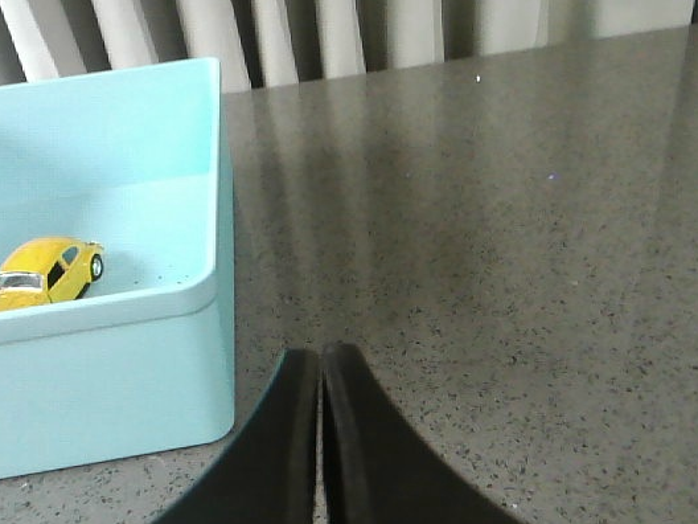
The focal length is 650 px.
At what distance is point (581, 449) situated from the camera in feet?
1.011

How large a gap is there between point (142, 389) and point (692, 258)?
33.4cm

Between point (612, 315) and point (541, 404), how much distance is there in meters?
0.082

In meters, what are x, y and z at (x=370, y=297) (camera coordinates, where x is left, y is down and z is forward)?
(-0.014, 0.022, 0.412)

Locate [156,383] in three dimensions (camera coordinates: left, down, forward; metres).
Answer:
(0.086, 0.054, 0.292)

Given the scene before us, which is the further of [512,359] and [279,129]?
[279,129]

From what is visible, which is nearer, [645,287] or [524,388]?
[524,388]

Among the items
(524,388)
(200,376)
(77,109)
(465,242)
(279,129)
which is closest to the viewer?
(200,376)

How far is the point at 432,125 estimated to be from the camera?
613 millimetres

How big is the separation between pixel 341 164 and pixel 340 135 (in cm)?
6.0

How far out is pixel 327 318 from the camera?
400 millimetres

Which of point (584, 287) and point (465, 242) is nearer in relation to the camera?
point (584, 287)

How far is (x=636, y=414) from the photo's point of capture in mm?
321

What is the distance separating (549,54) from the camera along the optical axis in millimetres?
725

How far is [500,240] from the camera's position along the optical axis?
0.448m

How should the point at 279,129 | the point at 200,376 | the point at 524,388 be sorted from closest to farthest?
1. the point at 200,376
2. the point at 524,388
3. the point at 279,129

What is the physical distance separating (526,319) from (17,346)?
0.265m

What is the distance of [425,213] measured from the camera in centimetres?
48.6

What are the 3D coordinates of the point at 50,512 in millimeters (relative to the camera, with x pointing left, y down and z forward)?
(138, 115, 306)

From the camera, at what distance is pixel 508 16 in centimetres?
72.2

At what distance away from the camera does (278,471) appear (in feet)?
0.250

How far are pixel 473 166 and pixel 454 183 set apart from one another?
3.4 cm

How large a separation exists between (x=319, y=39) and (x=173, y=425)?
1.769 feet
